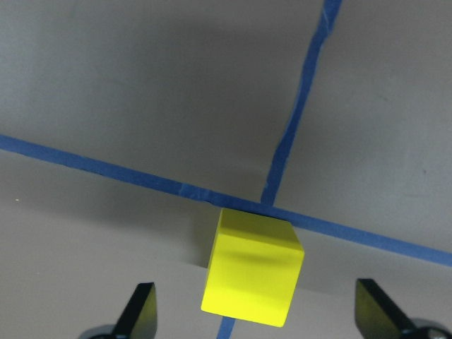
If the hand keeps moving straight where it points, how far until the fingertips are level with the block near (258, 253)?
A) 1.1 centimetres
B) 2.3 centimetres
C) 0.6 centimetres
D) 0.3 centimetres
B) 2.3 centimetres
